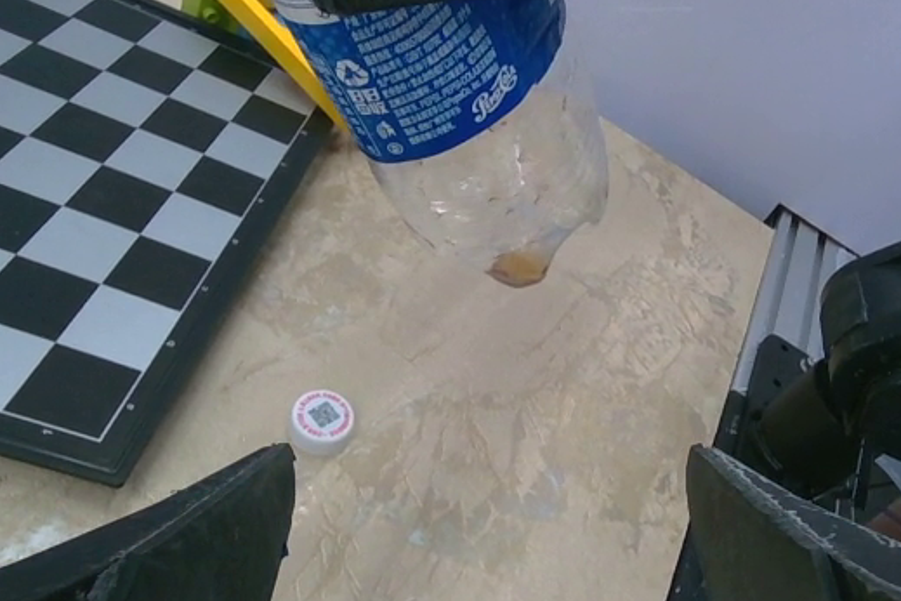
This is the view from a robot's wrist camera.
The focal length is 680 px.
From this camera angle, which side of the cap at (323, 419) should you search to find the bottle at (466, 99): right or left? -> right
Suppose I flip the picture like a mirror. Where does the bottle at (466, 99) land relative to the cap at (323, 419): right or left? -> left
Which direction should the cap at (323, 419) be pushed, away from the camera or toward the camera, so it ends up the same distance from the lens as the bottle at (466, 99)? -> toward the camera
